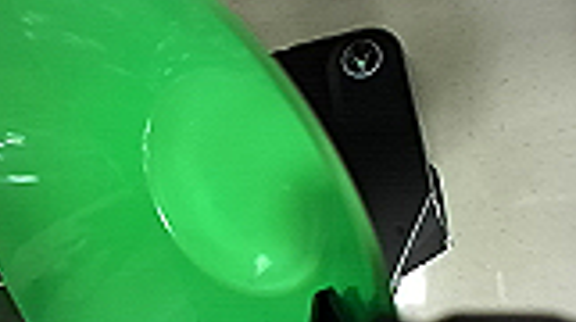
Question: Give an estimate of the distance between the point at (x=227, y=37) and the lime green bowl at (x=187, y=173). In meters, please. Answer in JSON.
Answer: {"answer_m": 0.077}

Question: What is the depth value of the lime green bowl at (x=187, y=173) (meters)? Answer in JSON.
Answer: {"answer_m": 0.162}

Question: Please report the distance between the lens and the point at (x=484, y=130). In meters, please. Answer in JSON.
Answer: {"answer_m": 0.654}

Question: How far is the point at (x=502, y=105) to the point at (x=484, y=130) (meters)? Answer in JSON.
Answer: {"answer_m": 0.060}

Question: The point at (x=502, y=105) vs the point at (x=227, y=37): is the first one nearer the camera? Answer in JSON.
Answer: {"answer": false}

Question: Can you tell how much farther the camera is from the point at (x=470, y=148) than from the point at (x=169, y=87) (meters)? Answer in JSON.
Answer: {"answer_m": 0.511}

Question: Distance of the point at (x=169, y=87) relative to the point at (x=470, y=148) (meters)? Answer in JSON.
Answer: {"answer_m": 0.665}

